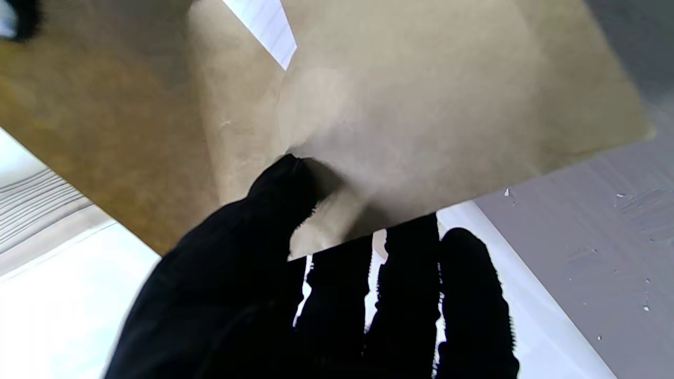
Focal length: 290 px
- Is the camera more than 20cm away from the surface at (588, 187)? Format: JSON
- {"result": true}
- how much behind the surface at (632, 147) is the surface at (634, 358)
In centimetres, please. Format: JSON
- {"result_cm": 11.0}
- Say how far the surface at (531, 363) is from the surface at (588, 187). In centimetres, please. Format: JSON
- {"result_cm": 27.0}
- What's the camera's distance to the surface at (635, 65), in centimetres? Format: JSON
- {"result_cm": 17.2}
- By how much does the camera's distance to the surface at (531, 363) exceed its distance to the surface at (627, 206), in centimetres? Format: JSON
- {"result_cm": 15.6}
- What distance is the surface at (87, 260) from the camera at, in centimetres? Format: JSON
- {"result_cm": 51.4}
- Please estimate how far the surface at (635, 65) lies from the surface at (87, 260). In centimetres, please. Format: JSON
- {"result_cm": 73.6}
